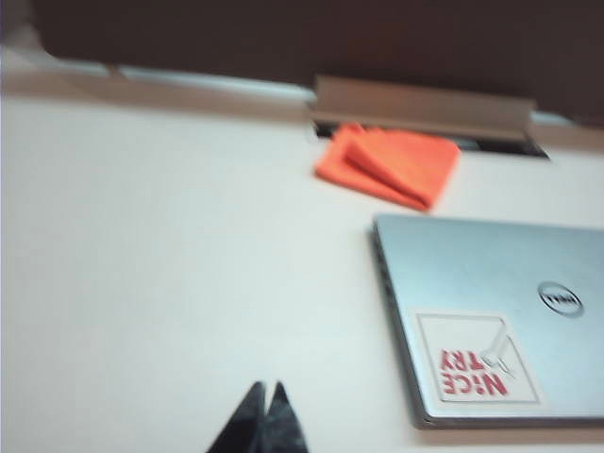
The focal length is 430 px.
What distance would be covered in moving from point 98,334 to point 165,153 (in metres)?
0.273

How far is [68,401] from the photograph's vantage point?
290mm

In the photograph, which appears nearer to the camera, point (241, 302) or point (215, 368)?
point (215, 368)

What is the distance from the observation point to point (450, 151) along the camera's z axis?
61.5 cm

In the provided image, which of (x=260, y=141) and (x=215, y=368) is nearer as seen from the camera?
(x=215, y=368)

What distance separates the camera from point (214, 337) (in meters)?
0.344

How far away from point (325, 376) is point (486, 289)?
179 mm

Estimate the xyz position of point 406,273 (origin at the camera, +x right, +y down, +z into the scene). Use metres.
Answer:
(0.090, 0.043, 0.402)

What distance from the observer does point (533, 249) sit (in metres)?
0.461

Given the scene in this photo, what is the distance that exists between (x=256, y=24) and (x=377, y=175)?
30.5 centimetres

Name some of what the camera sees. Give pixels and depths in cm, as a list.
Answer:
- rag (389,166): 54.6 cm

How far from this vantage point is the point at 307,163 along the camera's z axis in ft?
1.868

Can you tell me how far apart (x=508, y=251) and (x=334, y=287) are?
0.194m

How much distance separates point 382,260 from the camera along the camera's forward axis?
416 mm

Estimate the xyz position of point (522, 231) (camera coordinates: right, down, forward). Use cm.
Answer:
(23.8, 0.4, 48.3)

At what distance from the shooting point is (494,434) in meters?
0.314

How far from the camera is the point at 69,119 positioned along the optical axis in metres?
0.569

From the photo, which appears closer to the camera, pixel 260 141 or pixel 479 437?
pixel 479 437
